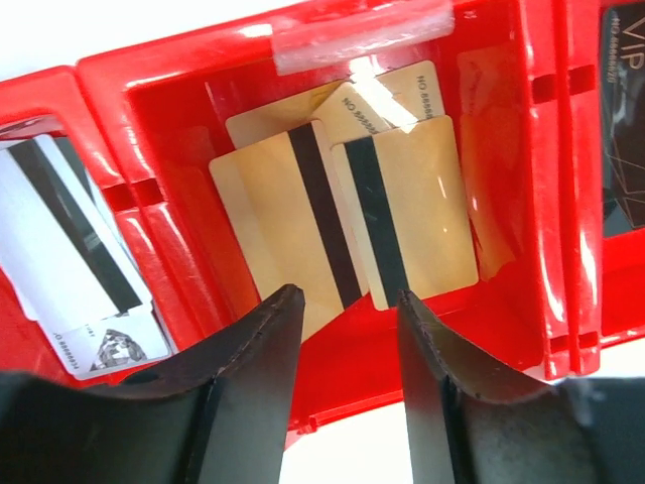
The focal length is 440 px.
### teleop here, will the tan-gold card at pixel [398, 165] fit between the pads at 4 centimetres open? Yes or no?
No.

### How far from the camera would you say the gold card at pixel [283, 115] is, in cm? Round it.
18 centimetres.

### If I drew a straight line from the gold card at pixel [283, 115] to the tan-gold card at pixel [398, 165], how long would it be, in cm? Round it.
5 centimetres.

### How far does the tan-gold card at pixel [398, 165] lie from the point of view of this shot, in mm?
195 millimetres.

